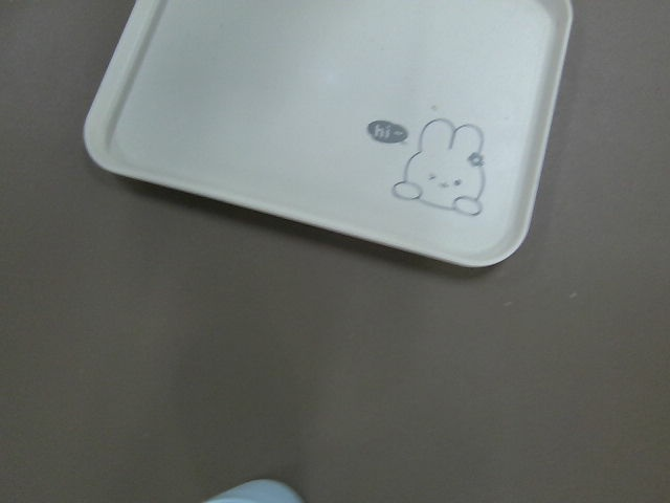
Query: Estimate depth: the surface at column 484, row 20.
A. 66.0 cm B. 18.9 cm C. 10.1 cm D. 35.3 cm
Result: D
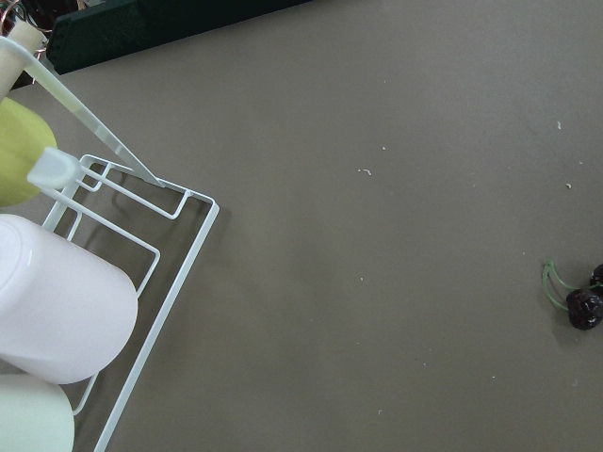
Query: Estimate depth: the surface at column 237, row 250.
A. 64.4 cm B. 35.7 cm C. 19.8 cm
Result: B
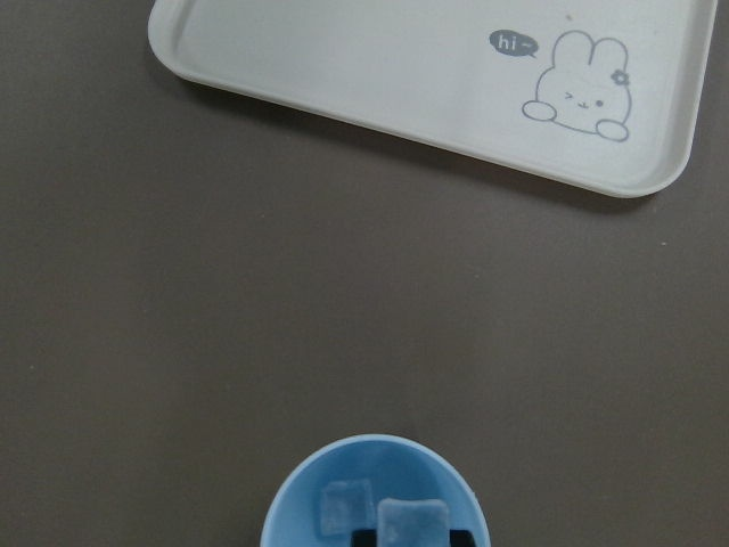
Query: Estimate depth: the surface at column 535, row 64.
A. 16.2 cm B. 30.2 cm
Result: B
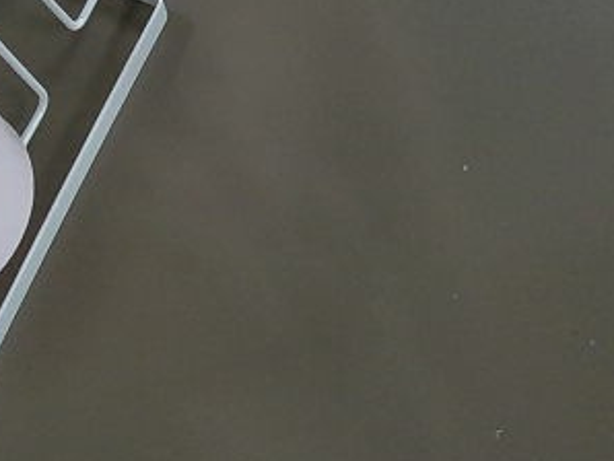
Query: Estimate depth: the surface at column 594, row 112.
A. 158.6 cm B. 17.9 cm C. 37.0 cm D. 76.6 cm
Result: C
